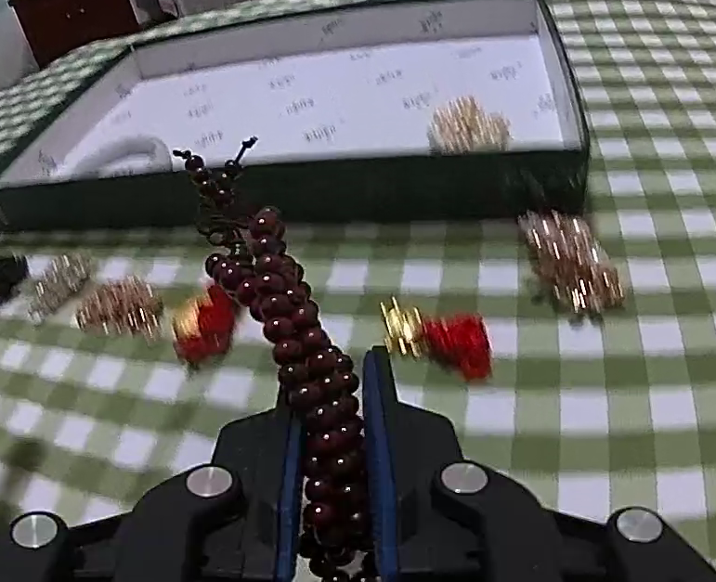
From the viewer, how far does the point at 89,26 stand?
188.1 centimetres

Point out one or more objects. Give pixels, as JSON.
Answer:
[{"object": "dark red bead bracelet", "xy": [294, 328]}, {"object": "dark green tray", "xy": [258, 199]}]

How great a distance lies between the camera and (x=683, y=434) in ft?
0.480

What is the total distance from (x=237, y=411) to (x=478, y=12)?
1.028ft

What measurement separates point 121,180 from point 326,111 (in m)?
0.133

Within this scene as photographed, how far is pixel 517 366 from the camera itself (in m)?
0.178

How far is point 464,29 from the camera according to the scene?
36.4 centimetres

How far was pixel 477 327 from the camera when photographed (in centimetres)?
18.4

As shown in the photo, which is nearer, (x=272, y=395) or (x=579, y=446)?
(x=579, y=446)

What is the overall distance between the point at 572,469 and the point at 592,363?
3.9 centimetres

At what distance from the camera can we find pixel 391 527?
72 millimetres

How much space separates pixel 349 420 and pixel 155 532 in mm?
44

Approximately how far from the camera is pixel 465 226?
23.1 cm

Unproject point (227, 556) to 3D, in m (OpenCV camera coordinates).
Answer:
(-0.017, 0.035, 0.068)

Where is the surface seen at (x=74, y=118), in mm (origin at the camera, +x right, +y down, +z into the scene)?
(-207, -123, 366)

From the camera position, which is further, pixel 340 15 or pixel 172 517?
pixel 340 15

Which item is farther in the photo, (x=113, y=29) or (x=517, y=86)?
(x=113, y=29)

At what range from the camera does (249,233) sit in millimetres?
131
